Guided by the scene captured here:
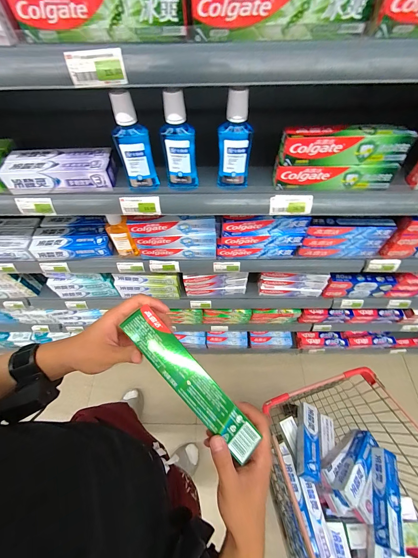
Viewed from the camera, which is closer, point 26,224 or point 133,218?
point 133,218

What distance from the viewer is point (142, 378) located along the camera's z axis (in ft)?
4.58

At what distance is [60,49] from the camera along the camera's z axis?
369 millimetres

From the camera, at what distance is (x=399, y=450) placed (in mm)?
718

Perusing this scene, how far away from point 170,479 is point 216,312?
664 millimetres

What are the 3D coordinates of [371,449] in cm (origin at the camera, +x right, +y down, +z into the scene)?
(50.0, 52.3, 76.5)

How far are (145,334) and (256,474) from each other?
21.7 cm

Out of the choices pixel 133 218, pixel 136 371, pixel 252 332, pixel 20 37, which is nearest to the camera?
pixel 20 37

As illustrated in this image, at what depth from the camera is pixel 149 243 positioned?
2.343 ft

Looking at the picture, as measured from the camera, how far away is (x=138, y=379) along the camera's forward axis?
1395 millimetres

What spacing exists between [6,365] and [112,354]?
5.76 inches

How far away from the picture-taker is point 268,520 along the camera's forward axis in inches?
41.38

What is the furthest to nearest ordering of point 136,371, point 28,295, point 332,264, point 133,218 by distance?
point 136,371
point 28,295
point 332,264
point 133,218

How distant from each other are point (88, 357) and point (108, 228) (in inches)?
18.08

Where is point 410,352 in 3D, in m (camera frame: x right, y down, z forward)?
(1.069, 0.387, 1.321)

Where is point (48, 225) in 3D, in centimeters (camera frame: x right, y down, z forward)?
(-49.7, -16.4, 79.3)

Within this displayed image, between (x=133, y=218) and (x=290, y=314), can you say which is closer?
(x=133, y=218)

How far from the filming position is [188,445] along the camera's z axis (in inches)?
47.97

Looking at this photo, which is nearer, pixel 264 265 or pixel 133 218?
pixel 133 218

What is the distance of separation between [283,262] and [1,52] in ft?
2.36

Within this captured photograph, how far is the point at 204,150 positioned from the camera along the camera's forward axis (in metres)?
0.80

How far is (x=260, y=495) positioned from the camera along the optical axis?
0.994 ft

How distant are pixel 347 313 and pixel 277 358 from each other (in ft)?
1.73
